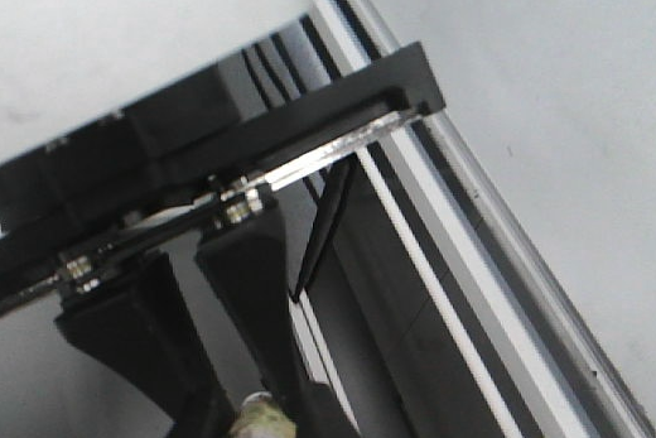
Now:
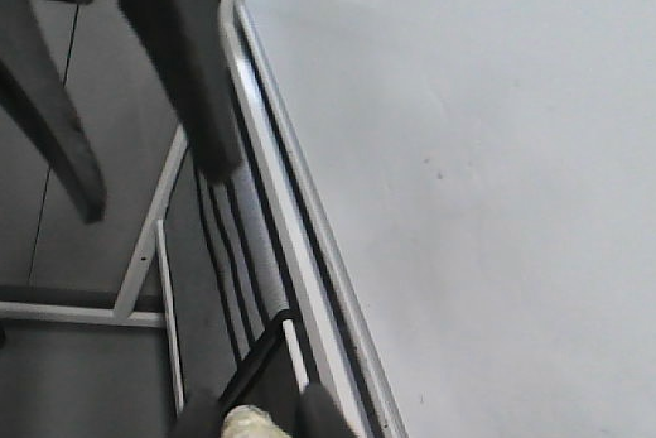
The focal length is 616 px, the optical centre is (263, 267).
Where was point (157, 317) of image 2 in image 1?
hidden
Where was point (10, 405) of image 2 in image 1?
hidden
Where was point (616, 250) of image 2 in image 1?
out of view
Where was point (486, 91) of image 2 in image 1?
out of view
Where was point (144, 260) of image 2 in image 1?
hidden
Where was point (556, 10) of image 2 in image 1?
out of view
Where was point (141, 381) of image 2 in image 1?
hidden
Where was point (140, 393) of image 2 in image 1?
hidden
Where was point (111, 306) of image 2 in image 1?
hidden
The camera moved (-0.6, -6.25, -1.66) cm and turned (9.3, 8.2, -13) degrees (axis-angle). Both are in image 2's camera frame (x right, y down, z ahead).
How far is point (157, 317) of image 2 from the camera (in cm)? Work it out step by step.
In image 1: hidden, so can't triangulate
Depth ~ 131.5 cm
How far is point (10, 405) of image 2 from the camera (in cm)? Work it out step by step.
In image 1: hidden, so can't triangulate
Depth ~ 115.8 cm
